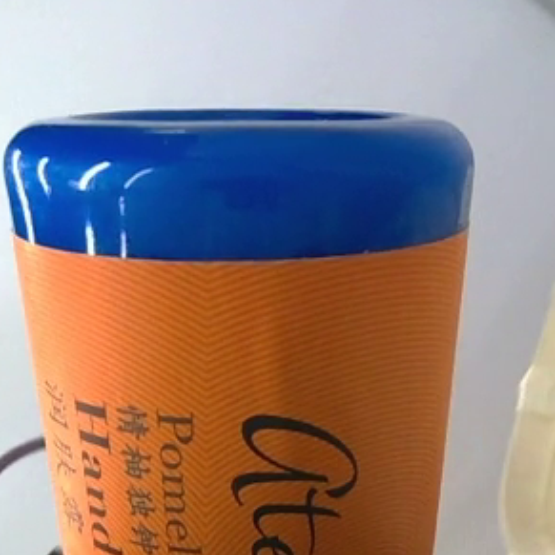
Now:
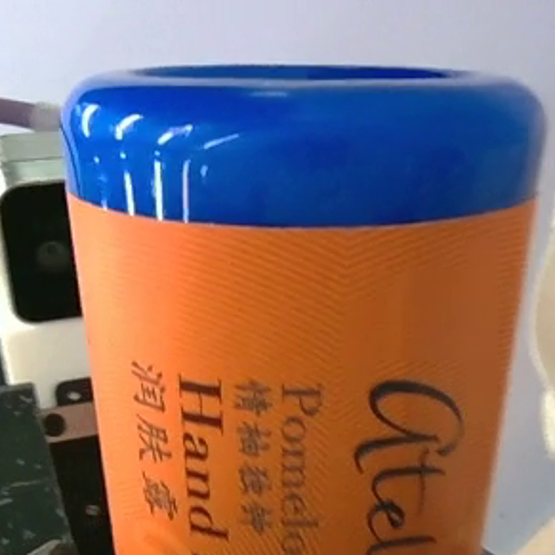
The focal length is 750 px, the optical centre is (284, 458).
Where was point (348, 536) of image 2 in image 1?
moved
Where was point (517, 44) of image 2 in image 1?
[495, 244]
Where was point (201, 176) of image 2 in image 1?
moved
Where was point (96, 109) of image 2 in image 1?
moved
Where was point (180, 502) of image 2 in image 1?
moved
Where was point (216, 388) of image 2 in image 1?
moved
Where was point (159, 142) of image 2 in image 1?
moved
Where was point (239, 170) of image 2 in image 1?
moved
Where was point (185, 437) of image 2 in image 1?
moved
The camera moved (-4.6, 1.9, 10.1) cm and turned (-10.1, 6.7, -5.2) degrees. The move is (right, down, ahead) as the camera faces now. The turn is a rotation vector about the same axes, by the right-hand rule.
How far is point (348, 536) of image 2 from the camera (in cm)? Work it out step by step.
Same point in image 1: it moved, so can't triangulate
Depth by eye ≈ 9.0 cm
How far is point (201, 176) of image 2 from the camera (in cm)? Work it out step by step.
Same point in image 1: it moved, so can't triangulate
Depth by eye ≈ 8.0 cm
